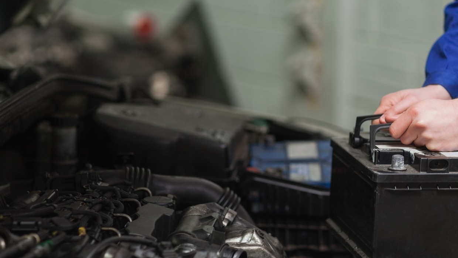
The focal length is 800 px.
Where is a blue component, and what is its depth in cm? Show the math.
Location: (295, 160)
Edges: (250, 155), (331, 164)
Apparent span = √((331 − 250)² + (164 − 155)²) = 81 px
Real span ≈ 15.9 cm
Depth = focal length × real span ÷ apparent span = 800 × 15.9 ÷ 81 = 157.0 cm
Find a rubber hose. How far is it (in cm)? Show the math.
Location: (179, 188)
Edges: (99, 171), (251, 217)
Apparent span = √((251 − 99)² + (217 − 171)²) = 159 px
Real span ≈ 25.6 cm
Depth = focal length × real span ÷ apparent span = 800 × 25.6 ÷ 159 = 128.8 cm
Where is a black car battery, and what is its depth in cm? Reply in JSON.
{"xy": [402, 203], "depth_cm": 110.6}
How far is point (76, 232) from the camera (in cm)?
108.2
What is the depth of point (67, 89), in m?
1.502
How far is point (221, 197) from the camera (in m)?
1.299
